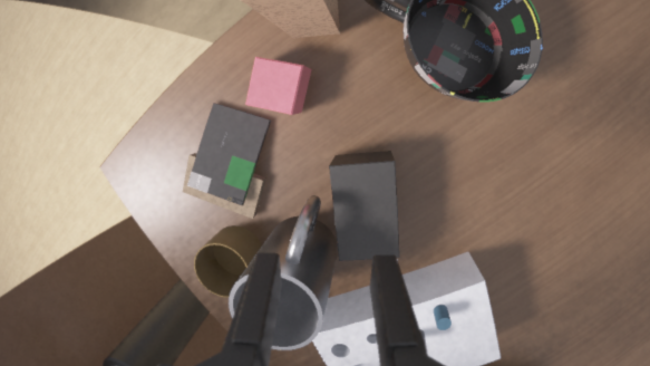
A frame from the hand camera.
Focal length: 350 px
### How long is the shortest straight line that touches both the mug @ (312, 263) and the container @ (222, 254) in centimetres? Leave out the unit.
0.7

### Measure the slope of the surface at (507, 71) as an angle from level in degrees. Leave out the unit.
83

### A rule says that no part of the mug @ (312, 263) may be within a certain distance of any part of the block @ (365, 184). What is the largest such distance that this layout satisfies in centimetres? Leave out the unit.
0.7

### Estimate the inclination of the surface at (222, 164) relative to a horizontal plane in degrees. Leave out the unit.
13

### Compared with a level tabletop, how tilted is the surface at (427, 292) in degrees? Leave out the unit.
90

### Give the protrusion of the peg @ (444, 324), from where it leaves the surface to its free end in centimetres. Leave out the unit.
1.9

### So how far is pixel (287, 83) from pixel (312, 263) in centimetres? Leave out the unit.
13.1

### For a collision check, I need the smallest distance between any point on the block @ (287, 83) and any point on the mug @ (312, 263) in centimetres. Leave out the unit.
6.2

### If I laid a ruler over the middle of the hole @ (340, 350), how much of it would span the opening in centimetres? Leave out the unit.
1.7

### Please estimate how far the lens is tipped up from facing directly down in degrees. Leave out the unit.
16

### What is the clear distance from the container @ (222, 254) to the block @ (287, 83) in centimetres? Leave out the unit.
11.6

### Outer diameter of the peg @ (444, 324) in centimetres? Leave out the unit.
1.2

